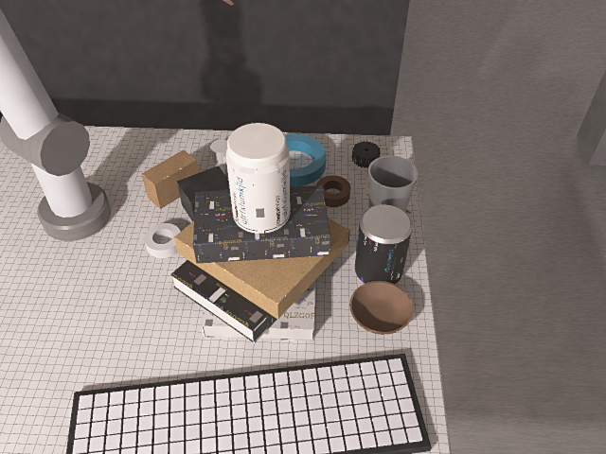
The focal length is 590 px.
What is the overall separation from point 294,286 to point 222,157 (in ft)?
1.24

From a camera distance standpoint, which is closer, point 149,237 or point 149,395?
point 149,395

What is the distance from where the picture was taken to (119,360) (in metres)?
0.80

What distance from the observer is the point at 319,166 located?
3.390 ft

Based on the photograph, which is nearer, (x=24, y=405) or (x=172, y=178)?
(x=24, y=405)

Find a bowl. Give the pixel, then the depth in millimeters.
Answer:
(381, 307), 860 millimeters

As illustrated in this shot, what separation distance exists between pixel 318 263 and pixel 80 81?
991 mm

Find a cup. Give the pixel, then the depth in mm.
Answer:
[391,177], 945 mm

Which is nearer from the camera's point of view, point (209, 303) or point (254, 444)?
point (254, 444)

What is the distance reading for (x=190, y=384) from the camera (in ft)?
2.50

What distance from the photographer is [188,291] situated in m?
0.83

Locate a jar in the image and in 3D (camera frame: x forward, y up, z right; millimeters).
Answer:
(258, 177), at (699, 58, -52)

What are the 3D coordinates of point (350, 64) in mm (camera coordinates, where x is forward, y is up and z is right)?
(1423, 389, 114)

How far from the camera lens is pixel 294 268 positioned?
79.3 cm

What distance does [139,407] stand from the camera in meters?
0.74

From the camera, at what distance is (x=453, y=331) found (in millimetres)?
1744

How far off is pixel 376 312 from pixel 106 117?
3.408ft

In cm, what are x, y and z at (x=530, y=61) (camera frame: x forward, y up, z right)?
(271.1, 75.3, 103.8)

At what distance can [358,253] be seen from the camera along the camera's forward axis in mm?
865

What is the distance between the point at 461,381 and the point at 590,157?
1.10 metres

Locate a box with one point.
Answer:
(246, 245)
